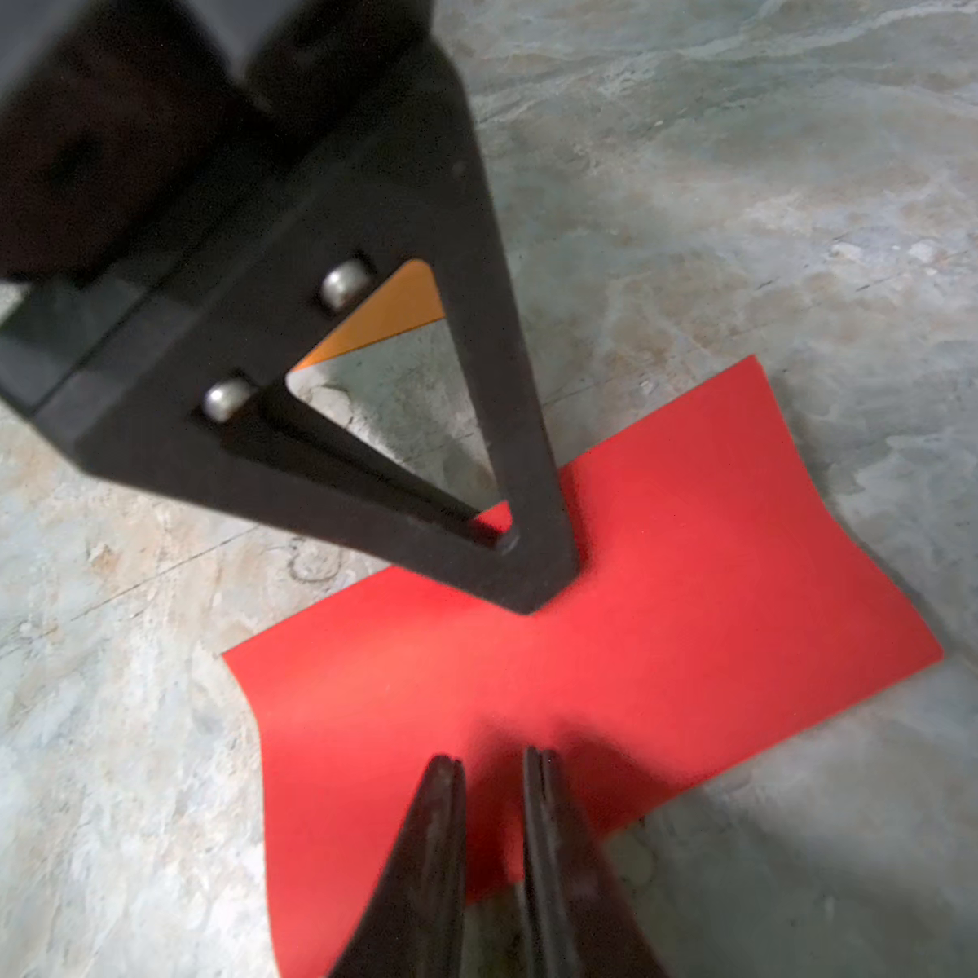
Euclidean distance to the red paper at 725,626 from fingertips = 5 centimeters.
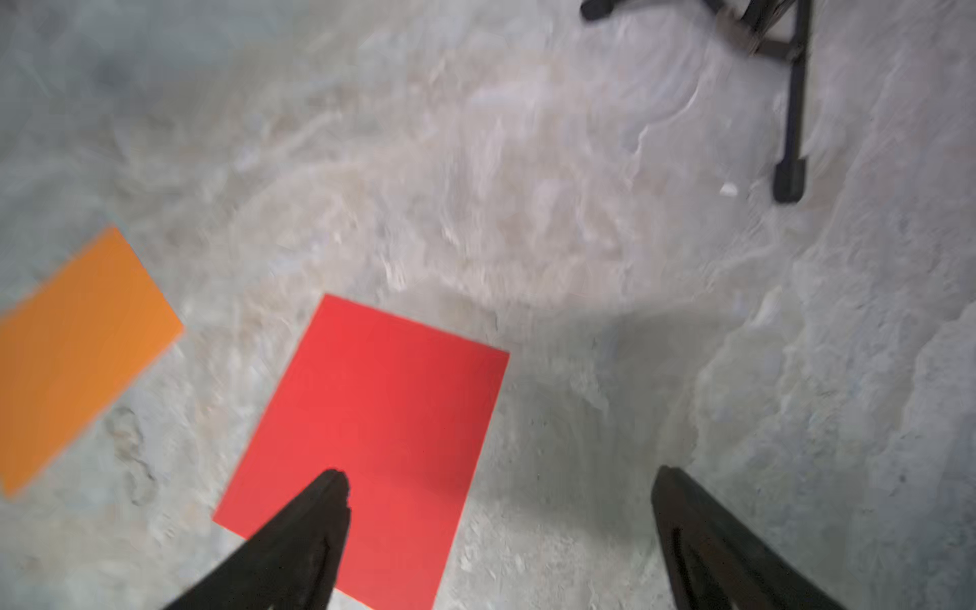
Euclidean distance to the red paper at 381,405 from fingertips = 11 centimeters.
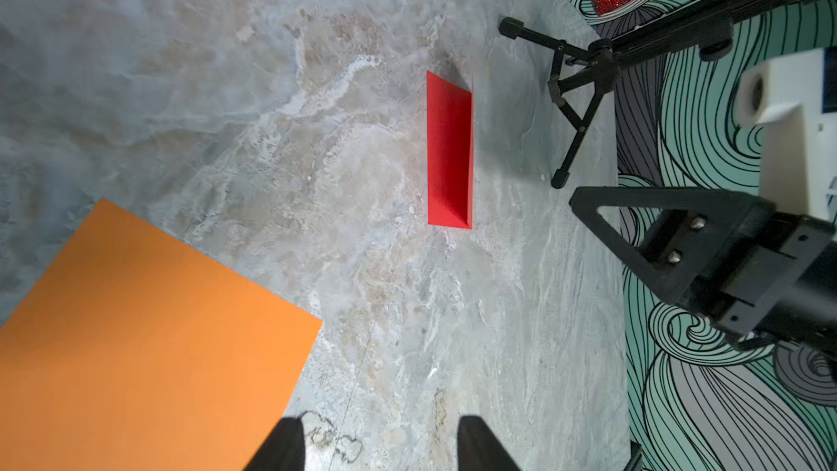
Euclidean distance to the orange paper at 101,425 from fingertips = 12 centimeters.
